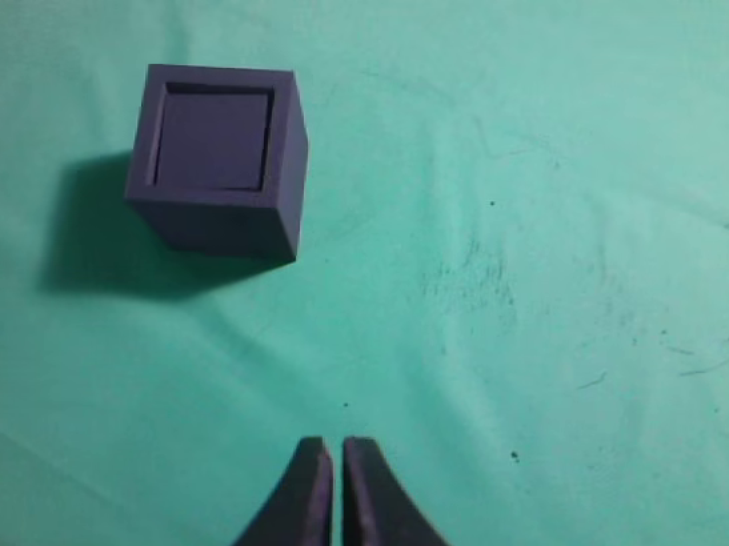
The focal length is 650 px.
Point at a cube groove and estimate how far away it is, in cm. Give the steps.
Location: (283, 187)
Opposite edges: (208, 254), (227, 68)
Apparent size = √((227 − 208)² + (254 − 68)²) = 187 px
Actual size ≈ 11.0 cm
Distance from the camera = focal length × actual size ÷ apparent size = 650 × 11.0 ÷ 187 = 38.2 cm
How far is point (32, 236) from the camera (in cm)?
42.5
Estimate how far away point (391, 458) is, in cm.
37.0
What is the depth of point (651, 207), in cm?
40.6
